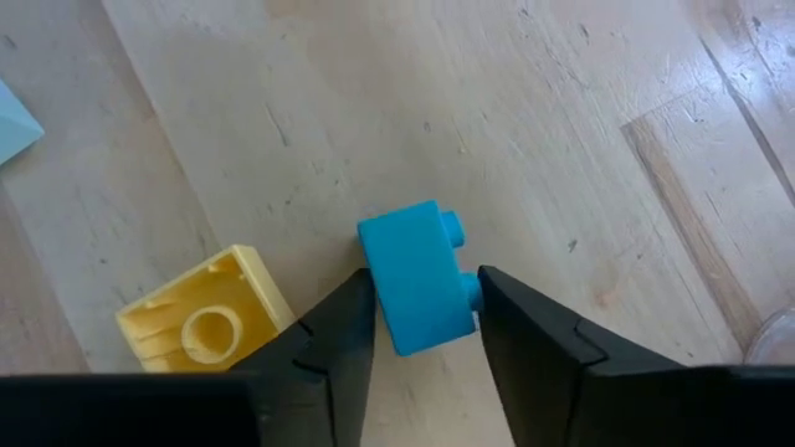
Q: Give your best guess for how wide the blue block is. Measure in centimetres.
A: 2.0
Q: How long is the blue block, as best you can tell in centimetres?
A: 3.2
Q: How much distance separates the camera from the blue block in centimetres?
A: 9.4
